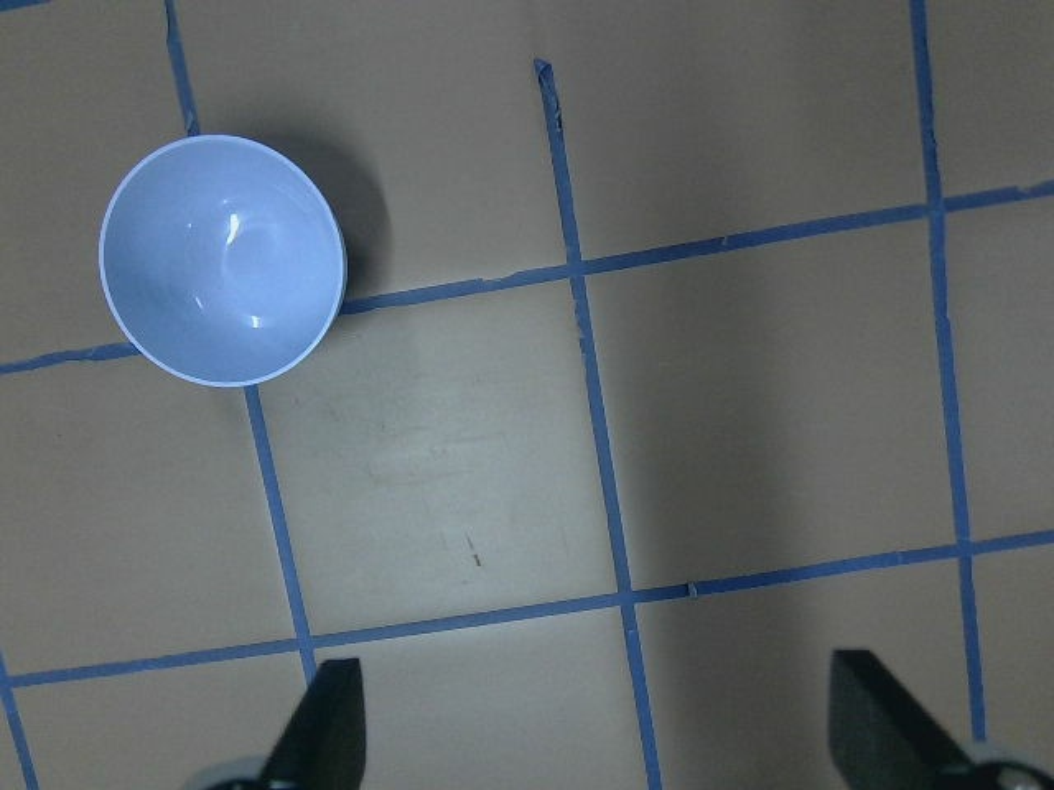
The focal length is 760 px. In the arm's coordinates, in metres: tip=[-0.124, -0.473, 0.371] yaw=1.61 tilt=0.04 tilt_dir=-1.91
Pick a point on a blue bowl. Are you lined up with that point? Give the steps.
Blue bowl: pixel (221, 246)
Where the gripper would land: (573, 426)
Offset right in the image ≈ -0.234 m
Offset up in the image ≈ 0.130 m
Image right, in the arm's axes = (cos(yaw), sin(yaw)) = (cos(1.61), sin(1.61)) = (-0.039, 0.999)
Image up, in the arm's axes = (-sin(yaw), cos(yaw)) = (-0.999, -0.039)
Move = offset right · image right + offset up · image up = -0.234 · (-0.039, 0.999) + 0.130 · (-0.999, -0.039) = (-0.121, -0.239) m
New position = tip + move = (-0.124, -0.473) + (-0.121, -0.239) = (-0.245, -0.712) m
Distance to move = √((-0.121)² + (-0.239)²) = 0.268 m
Lined up (within 0.02 m)? 0.268 ≥ 0.02, so no
